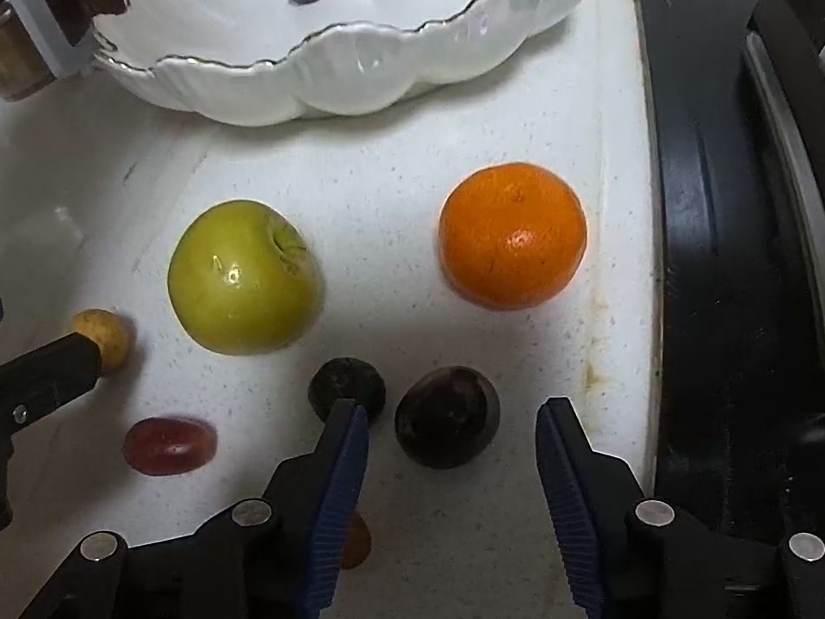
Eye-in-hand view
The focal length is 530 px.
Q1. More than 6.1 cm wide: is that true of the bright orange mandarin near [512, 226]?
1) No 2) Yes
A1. 1) No

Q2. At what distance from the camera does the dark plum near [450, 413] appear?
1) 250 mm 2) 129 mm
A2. 2) 129 mm

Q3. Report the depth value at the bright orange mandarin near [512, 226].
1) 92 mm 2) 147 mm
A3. 2) 147 mm

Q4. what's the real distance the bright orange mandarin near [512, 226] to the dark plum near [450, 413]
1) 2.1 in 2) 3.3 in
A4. 1) 2.1 in

